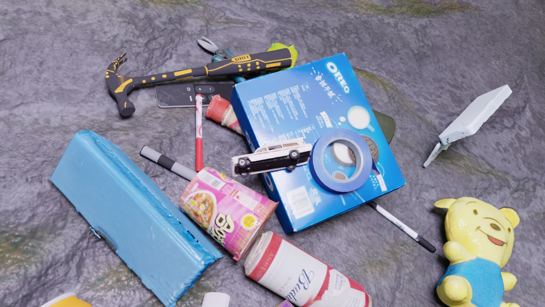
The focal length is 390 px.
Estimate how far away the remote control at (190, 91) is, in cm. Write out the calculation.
Edge pixels: (155, 96), (231, 93)
Real span across the line of sight ≈ 12.8 cm
Span in pixels = √((231 − 155)² + (96 − 93)²) = 76 px
Depth = focal length × real span ÷ span in pixels = 390 × 12.8 ÷ 76 = 65.7 cm
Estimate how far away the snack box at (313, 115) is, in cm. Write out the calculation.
Edge pixels: (286, 69), (346, 212)
Real span across the line of sight ≈ 24.1 cm
Span in pixels = √((346 − 286)² + (212 − 69)²) = 155 px
Depth = focal length × real span ÷ span in pixels = 390 × 24.1 ÷ 155 = 60.6 cm
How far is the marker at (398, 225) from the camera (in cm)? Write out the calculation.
Edge pixels: (370, 201), (434, 251)
Real span across the line of sight ≈ 13.8 cm
Span in pixels = √((434 − 370)² + (251 − 201)²) = 81 px
Depth = focal length × real span ÷ span in pixels = 390 × 13.8 ÷ 81 = 66.4 cm
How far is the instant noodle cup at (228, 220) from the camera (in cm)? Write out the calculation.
Edge pixels: (188, 184), (259, 234)
Real span across the line of sight ≈ 11.8 cm
Span in pixels = √((259 − 188)² + (234 − 184)²) = 87 px
Depth = focal length × real span ÷ span in pixels = 390 × 11.8 ÷ 87 = 52.9 cm
